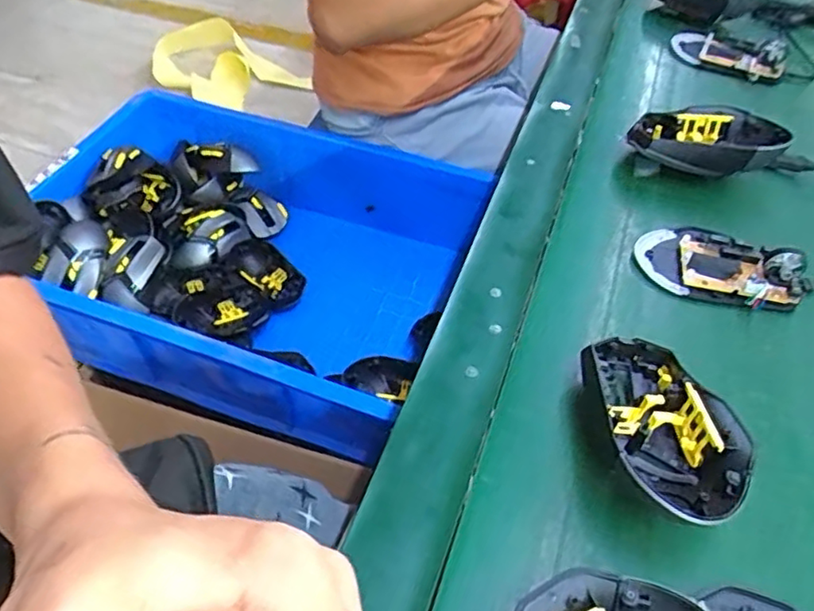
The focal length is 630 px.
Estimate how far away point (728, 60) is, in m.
0.626
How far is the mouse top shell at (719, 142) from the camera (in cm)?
51.5
